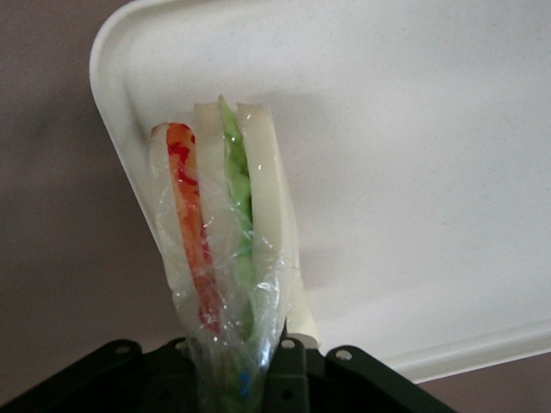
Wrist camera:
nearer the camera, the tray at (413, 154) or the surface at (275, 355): The surface at (275, 355)
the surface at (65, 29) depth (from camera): 14.7 centimetres
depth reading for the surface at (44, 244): 18.6 centimetres
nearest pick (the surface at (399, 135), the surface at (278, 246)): The surface at (278, 246)
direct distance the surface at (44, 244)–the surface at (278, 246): 14.7 centimetres
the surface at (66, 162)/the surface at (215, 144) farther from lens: The surface at (66, 162)
